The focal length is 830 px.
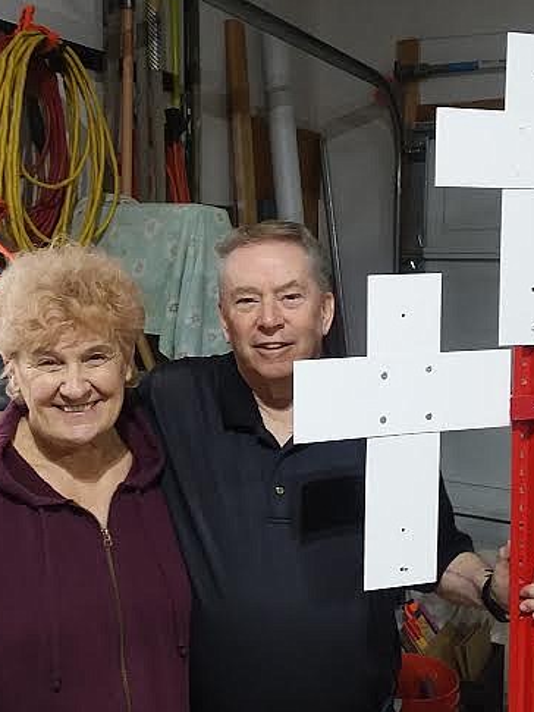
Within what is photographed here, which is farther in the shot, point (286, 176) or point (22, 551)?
point (286, 176)

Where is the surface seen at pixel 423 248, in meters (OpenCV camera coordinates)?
(0.65, -0.44, 3.43)

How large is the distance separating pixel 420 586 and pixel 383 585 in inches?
5.3

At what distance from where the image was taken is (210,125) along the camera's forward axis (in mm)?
2980

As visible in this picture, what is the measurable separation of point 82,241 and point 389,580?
4.14 ft

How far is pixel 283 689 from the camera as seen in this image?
1.24 metres

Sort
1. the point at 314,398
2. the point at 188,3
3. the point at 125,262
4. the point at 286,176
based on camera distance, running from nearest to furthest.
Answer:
the point at 314,398, the point at 125,262, the point at 188,3, the point at 286,176

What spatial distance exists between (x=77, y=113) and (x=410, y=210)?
1.74m

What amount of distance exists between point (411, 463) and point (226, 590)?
327mm

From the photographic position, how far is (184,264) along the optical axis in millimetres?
2054

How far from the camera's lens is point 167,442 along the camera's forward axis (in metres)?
1.28

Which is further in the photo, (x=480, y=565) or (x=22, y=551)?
(x=480, y=565)

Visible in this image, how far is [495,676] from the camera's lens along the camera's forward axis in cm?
277

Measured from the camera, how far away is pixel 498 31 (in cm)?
321

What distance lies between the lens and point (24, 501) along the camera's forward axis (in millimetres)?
1105

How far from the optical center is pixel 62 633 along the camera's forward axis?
1.09 meters

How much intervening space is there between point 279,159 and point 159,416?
6.67 feet

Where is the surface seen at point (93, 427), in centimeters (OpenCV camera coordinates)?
(-24, 10, 114)

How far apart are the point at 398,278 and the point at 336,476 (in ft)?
1.18

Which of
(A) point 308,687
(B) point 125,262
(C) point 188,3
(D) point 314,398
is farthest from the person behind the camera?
(C) point 188,3

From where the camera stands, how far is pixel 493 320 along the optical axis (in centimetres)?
332

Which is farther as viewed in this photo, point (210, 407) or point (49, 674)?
point (210, 407)

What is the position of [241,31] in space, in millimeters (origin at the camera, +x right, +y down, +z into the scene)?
(-94, -1192, 3017)
